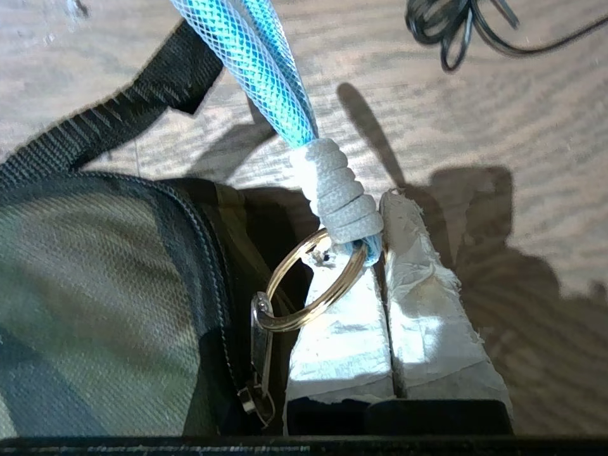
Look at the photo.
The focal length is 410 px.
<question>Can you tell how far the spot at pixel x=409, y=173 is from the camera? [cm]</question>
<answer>25.5 cm</answer>
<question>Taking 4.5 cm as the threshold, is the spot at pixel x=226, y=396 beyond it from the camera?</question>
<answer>Yep</answer>
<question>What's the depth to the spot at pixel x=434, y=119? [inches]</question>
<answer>9.9 in</answer>
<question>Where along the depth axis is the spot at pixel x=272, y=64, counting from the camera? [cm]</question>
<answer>7.5 cm</answer>
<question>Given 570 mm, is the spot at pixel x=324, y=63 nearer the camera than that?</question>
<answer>Yep</answer>
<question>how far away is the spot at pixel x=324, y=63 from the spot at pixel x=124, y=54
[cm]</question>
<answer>13.4 cm</answer>
